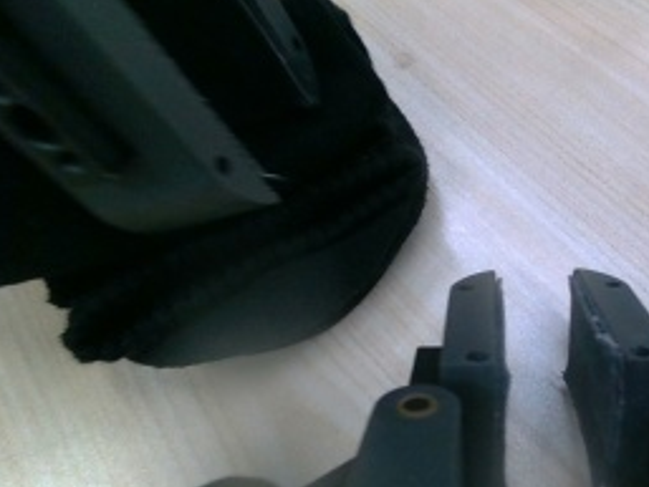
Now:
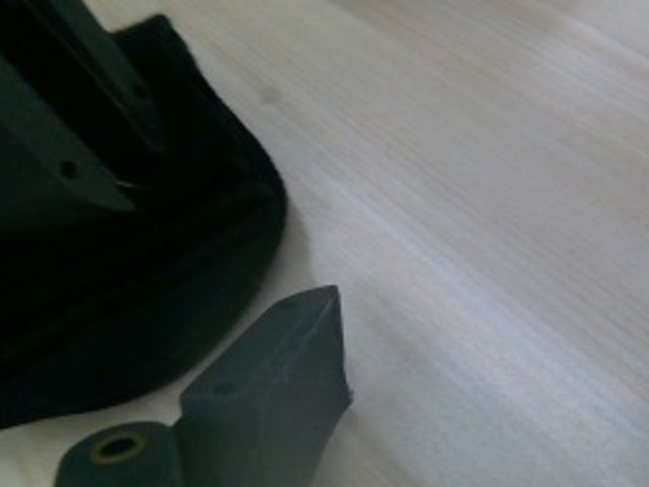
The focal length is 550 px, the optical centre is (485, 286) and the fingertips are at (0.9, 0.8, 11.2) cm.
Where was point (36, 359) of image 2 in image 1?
[214, 306]
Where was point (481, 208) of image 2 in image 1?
[613, 185]
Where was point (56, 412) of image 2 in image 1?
[236, 352]
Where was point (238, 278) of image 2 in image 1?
[387, 239]
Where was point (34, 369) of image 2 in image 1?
[212, 315]
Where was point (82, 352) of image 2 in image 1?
[252, 301]
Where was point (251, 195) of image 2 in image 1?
[402, 156]
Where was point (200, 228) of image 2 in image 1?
[355, 193]
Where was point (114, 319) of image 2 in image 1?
[279, 273]
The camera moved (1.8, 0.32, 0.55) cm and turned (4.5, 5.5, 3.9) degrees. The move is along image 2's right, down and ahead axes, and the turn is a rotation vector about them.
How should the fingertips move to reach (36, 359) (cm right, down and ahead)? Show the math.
Same point in image 1: (214, 306)
Lens distortion: small
With the camera's turn undone = (214, 306) rotated by (-4.5, -5.5, -3.9) degrees = (146, 373)
Parallax in x = 146 - 36 = 110 px
Pixels from centre = 146 - 485 = -339 px
Depth = (focal length · move right - pixels from centre · move ahead) / parallax = (550 · 1.8 - (-339) · 0.55) / 110 = (990 - (-186.45)) / 110 = 1176.45 / 110 = 10.7 cm
Right of the camera = (x - centre x) · depth / focal length = (36 - 485) · 10.7 / 550 = -8.7 cm
Down from the camera = (y - centre y) · depth / focal length = (359 - 286) · 10.7 / 550 = 1.4 cm
Offset = (right, down, depth) - fingertips = (-8.7, 1.4, 10.7) - (0.9, 0.8, 11.2) = (-9.6, 0.6, -0.5) cm
Between the fingers? no
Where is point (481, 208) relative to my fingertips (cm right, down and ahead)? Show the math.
Same point in image 1: (613, 185)
Lens distortion: small
With the camera's turn undone = (613, 185) rotated by (-4.5, -5.5, -3.9) degrees = (552, 224)
Parallax in x = 552 - 481 = 71 px
Pixels from centre = 552 - 485 = 67 px
Depth = (focal length · move right - pixels from centre · move ahead) / parallax = (550 · 1.8 - 67 · 0.55) / 71 = (990 - 36.85) / 71 = 953.15 / 71 = 13.4 cm
Right of the camera = (x - centre x) · depth / focal length = (481 - 485) · 13.4 / 550 = -0.1 cm
Down from the camera = (y - centre y) · depth / focal length = (208 - 286) · 13.4 / 550 = -1.9 cm
Offset = (right, down, depth) - fingertips = (-0.1, -1.9, 13.4) - (0.9, 0.8, 11.2) = (-1.0, -2.7, 2.2) cm
Between the fingers? no
